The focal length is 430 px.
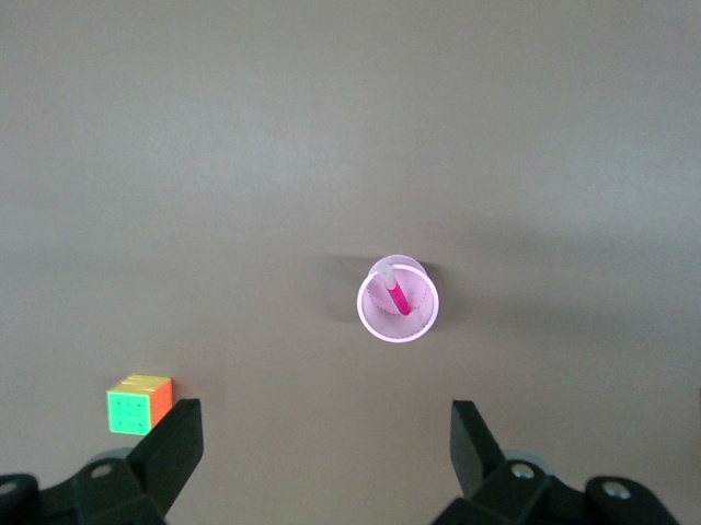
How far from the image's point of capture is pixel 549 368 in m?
0.561

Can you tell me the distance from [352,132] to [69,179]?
39.7 centimetres

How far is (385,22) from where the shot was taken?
1.678 feet

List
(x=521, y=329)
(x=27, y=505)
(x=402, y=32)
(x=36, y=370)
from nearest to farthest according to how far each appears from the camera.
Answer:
(x=27, y=505), (x=402, y=32), (x=521, y=329), (x=36, y=370)

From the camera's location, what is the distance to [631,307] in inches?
21.19

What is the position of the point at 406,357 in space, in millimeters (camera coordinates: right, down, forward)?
(72, 123, 578)

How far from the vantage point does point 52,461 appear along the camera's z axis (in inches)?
26.05

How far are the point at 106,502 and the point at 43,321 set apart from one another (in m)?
0.669

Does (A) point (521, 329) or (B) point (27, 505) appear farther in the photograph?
(A) point (521, 329)

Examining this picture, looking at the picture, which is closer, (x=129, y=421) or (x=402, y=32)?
(x=402, y=32)

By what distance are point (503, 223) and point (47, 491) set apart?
0.518 m

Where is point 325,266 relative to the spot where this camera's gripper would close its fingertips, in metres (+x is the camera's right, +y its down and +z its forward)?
(-0.027, -0.063, 0.404)

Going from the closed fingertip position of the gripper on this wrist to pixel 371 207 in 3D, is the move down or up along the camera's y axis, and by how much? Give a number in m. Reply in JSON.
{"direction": "up", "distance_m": 0.139}

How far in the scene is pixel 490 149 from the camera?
1.718 ft

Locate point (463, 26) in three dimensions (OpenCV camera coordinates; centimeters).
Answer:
(13.2, -28.8, 50.4)

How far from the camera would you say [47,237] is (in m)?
0.599

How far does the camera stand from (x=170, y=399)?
62.0 cm

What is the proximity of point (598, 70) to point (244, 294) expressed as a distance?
1.718ft

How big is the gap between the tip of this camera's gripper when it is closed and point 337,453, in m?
0.494

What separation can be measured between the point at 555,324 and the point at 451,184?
0.748ft

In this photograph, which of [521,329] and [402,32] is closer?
[402,32]

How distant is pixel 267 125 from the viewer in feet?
1.787

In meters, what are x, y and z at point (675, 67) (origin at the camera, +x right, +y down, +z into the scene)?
(0.373, -0.232, 0.489)

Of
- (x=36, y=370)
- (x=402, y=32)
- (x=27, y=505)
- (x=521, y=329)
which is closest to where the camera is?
(x=27, y=505)

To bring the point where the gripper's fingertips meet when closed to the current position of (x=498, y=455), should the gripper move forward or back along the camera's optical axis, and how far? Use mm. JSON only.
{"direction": "back", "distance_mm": 47}

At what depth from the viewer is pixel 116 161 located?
0.571 meters

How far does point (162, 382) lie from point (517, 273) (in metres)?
0.512
